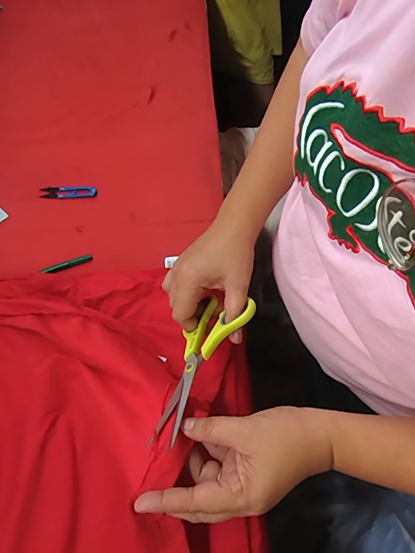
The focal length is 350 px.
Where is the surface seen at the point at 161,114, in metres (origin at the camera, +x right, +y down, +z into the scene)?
(-0.098, -0.345, 0.736)

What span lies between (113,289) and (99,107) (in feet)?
1.473

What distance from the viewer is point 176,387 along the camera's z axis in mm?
344

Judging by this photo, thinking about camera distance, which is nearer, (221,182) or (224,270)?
(224,270)

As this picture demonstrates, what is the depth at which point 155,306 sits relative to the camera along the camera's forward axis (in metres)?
0.507

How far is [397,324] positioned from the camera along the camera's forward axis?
0.726 feet

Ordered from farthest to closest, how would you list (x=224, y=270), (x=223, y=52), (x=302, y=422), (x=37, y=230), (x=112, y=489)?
(x=223, y=52) → (x=37, y=230) → (x=112, y=489) → (x=224, y=270) → (x=302, y=422)

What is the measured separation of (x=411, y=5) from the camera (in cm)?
17.4

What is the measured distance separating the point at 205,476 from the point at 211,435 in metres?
0.048

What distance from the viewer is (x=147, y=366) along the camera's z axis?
1.340 feet

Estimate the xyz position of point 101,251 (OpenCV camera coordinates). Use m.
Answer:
(-0.176, -0.041, 0.576)

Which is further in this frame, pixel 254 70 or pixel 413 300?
pixel 254 70

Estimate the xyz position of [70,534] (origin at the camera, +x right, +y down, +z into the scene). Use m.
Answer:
(-0.160, 0.301, 0.404)

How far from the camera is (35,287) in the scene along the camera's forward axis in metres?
0.512

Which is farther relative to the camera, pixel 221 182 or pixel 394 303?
pixel 221 182

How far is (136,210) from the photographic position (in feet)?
2.007

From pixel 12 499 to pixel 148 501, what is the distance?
0.787 feet

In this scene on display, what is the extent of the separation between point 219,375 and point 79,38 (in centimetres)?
97.4

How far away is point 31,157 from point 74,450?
52.5cm

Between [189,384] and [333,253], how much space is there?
182mm

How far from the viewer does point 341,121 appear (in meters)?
0.221

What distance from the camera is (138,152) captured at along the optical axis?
0.693 metres

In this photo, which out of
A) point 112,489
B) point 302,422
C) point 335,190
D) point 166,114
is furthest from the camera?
point 166,114
